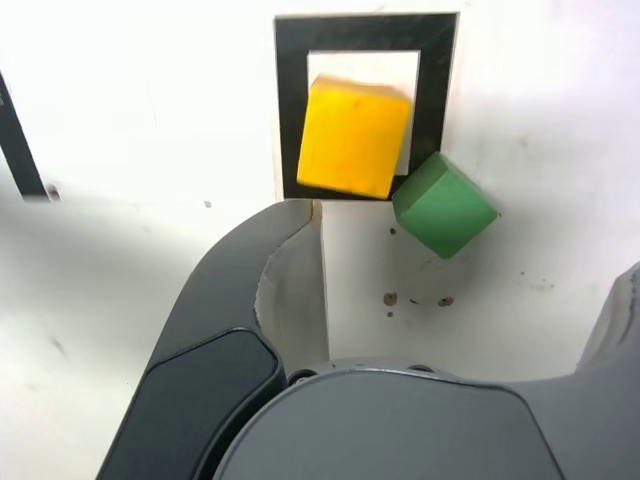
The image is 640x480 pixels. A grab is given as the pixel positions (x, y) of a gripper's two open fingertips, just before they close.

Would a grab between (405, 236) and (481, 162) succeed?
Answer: Yes

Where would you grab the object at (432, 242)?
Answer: [[388, 231], [488, 156]]

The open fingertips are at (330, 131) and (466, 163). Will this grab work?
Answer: No

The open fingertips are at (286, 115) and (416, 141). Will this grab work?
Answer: Yes

